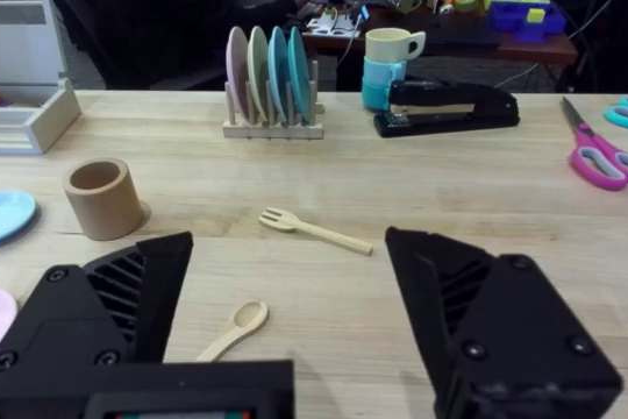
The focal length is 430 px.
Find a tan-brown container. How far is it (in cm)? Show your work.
Position in the image: (113, 198)
Edge pixels: (90, 161), (116, 238)
Size in pixels = √((116 − 90)² + (238 − 161)²) = 81 px
True size ≈ 7.9 cm
Depth = focal length × true size / size in pixels = 430 × 7.9 / 81 = 41.9 cm
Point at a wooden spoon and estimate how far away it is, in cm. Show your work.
Position in the image: (248, 320)
Edge pixels: (204, 350), (266, 306)
Size in pixels = √((266 − 204)² + (350 − 306)²) = 76 px
True size ≈ 5.7 cm
Depth = focal length × true size / size in pixels = 430 × 5.7 / 76 = 32.2 cm
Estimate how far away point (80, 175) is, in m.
0.40
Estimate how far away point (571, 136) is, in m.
0.53
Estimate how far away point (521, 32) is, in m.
1.09
